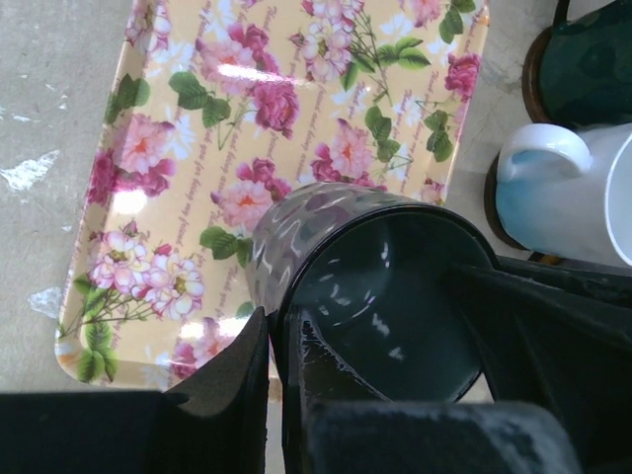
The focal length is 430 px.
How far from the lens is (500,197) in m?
0.309

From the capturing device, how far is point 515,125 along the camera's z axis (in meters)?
0.329

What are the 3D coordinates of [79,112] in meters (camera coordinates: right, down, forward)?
(-0.127, -0.067, 0.224)

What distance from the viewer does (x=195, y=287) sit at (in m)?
0.251

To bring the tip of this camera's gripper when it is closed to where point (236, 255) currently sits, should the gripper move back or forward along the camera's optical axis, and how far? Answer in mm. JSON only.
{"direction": "forward", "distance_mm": 110}

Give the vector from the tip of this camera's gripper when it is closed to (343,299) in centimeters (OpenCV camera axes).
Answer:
(2.3, 0.2, 4.5)

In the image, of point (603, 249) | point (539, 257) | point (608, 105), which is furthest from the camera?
point (539, 257)

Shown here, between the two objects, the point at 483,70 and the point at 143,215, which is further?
the point at 483,70

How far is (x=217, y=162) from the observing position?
248 millimetres

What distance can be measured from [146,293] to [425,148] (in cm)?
20.6

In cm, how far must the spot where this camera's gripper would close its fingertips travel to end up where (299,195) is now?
6.7

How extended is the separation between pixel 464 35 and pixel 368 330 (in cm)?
22.7

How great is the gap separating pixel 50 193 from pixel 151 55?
0.092 m

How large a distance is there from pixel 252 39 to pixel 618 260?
250mm

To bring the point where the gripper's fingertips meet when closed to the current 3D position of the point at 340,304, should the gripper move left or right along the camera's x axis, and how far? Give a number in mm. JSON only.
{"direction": "right", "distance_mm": 22}

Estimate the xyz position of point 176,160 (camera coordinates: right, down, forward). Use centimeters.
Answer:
(-8.0, -4.4, 24.1)

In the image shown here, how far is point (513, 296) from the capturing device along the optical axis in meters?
0.144

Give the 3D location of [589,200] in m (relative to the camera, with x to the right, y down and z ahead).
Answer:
(0.155, -0.020, 0.243)

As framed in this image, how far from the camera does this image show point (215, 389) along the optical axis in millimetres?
76

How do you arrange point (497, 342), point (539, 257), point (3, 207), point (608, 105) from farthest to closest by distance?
point (539, 257), point (608, 105), point (3, 207), point (497, 342)

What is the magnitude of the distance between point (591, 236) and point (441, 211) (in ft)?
0.504

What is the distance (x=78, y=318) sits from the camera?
0.228 metres

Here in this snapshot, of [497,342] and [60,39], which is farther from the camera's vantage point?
[60,39]

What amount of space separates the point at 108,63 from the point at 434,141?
212mm

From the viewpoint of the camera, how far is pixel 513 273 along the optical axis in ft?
0.515

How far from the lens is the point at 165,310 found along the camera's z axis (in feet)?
0.809

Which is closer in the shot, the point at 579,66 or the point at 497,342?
the point at 497,342
